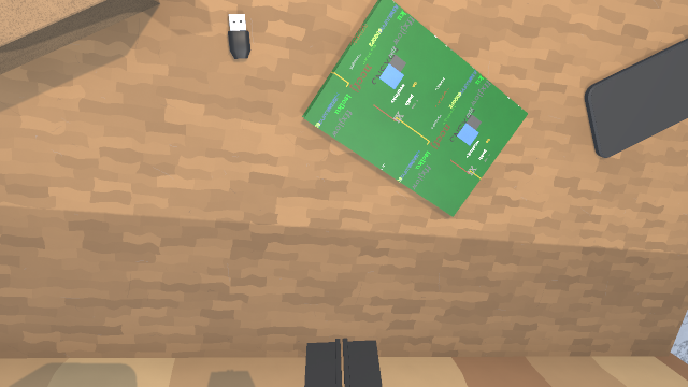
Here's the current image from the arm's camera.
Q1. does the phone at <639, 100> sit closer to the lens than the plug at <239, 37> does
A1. no

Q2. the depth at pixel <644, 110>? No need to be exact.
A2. approximately 448 mm

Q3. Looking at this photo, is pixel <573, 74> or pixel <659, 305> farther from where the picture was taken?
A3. pixel <659, 305>

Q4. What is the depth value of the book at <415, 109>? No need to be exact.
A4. approximately 392 mm

